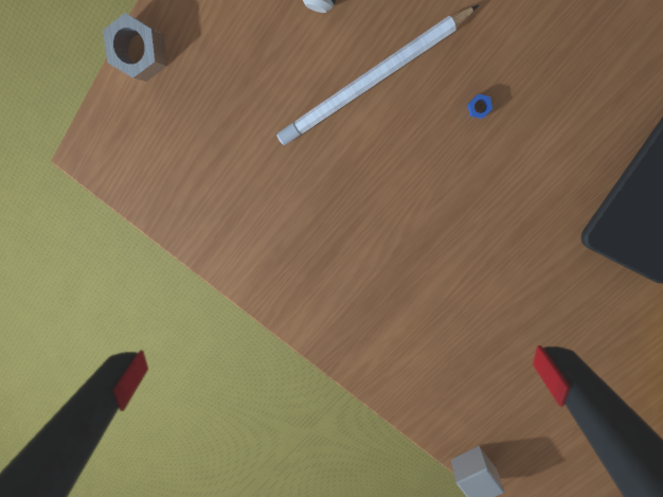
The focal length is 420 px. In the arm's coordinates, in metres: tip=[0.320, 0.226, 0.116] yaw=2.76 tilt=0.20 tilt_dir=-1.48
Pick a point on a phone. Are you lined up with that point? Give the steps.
Phone: pixel (662, 191)
Spot straight below the gripper: (363, 214)
Offset right in the image ~ 0.189 m
Offset up in the image ~ 0.015 m
Image right, in the arm's axes = (cos(yaw), sin(yaw)) = (cos(2.76), sin(2.76)) = (-0.928, 0.372)
Image up, in the arm's axes = (-sin(yaw), cos(yaw)) = (-0.372, -0.928)
Move = offset right * image right + offset up * image up = 0.189 * (-0.928, 0.372) + 0.015 * (-0.372, -0.928) = (-0.181, 0.056) m
Goal = tip + move = (0.320, 0.226) + (-0.181, 0.056) = (0.139, 0.282) m
Length of the move = sqrt((-0.181)**2 + 0.056**2) = 0.189 m
Lined up (within 0.02 m)? 0.189 >= 0.02, so no
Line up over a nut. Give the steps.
Nut: pixel (486, 103)
Spot straight below the gripper: (363, 214)
Offset right in the image ~ 0.077 m
Offset up in the image ~ 0.071 m
Image right, in the arm's axes = (cos(yaw), sin(yaw)) = (cos(2.76), sin(2.76)) = (-0.928, 0.372)
Image up, in the arm's axes = (-sin(yaw), cos(yaw)) = (-0.372, -0.928)
Move = offset right * image right + offset up * image up = 0.077 * (-0.928, 0.372) + 0.071 * (-0.372, -0.928) = (-0.098, -0.037) m
Goal = tip + move = (0.320, 0.226) + (-0.098, -0.037) = (0.222, 0.189) m
Length of the move = sqrt((-0.098)**2 + (-0.037)**2) = 0.105 m
Already lined up (within 0.02 m)? 0.105 >= 0.02, so no
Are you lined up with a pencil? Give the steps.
Pencil: pixel (374, 75)
Spot straight below the gripper: (363, 214)
Offset right in the image ~ 0.007 m
Offset up in the image ~ 0.089 m
Image right, in the arm's axes = (cos(yaw), sin(yaw)) = (cos(2.76), sin(2.76)) = (-0.928, 0.372)
Image up, in the arm's axes = (-sin(yaw), cos(yaw)) = (-0.372, -0.928)
Move = offset right * image right + offset up * image up = 0.007 * (-0.928, 0.372) + 0.089 * (-0.372, -0.928) = (-0.040, -0.080) m
Goal = tip + move = (0.320, 0.226) + (-0.040, -0.080) = (0.280, 0.146) m
Length of the move = sqrt((-0.040)**2 + (-0.080)**2) = 0.089 m
Lined up (within 0.02 m)? 0.089 >= 0.02, so no
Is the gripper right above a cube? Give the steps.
Cube: pixel (477, 476)
Spot straight below the gripper: (363, 214)
Offset right in the image ~ 0.087 m
Offset up in the image ~ -0.198 m
Image right, in the arm's axes = (cos(yaw), sin(yaw)) = (cos(2.76), sin(2.76)) = (-0.928, 0.372)
Image up, in the arm's axes = (-sin(yaw), cos(yaw)) = (-0.372, -0.928)
Move = offset right * image right + offset up * image up = 0.087 * (-0.928, 0.372) + (-0.198) * (-0.372, -0.928) = (-0.007, 0.216) m
Goal = tip + move = (0.320, 0.226) + (-0.007, 0.216) = (0.313, 0.442) m
Length of the move = sqrt((-0.007)**2 + 0.216**2) = 0.216 m
Lined up (within 0.02 m)? 0.216 >= 0.02, so no
